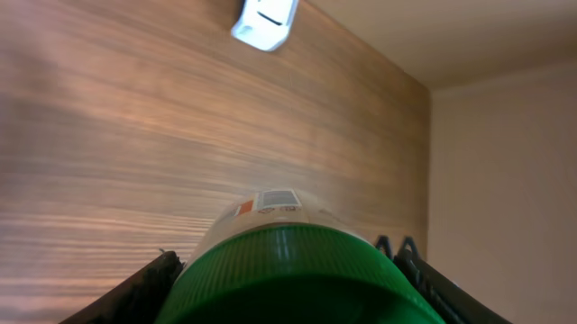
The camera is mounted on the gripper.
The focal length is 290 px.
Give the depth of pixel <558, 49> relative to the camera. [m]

0.748

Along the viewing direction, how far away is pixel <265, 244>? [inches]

2.7

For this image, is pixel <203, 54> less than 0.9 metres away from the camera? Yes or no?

yes

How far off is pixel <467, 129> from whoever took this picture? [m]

0.952

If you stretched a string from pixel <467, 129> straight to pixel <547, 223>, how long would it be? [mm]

346

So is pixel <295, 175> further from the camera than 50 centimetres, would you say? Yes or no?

yes

